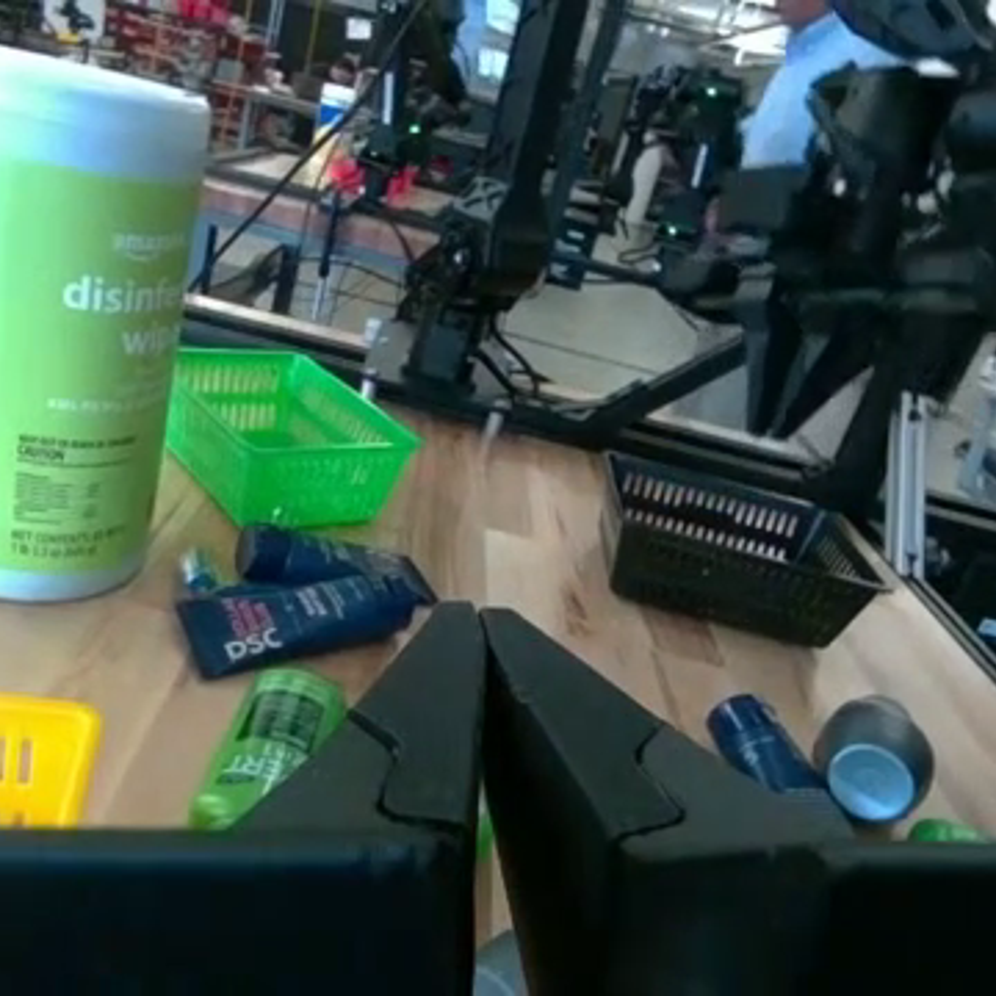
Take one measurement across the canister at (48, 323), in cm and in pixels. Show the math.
Actual span: about 21.9 cm
Endpoints: (31, 602), (65, 58)
Span in the image = sqrt((65 - 31)^2 + (602 - 58)^2) = 545 px
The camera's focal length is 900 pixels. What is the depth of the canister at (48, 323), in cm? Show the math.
Distance = focal length * actual span / span in the image = 900 * 21.9 / 545 = 36.2 cm
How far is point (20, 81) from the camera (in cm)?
30.3
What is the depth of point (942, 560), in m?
0.787
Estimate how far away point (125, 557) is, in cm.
41.6
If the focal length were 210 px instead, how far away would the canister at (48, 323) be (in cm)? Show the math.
Distance = focal length * actual span / span in the image = 210 * 21.9 / 545 = 8.4 cm
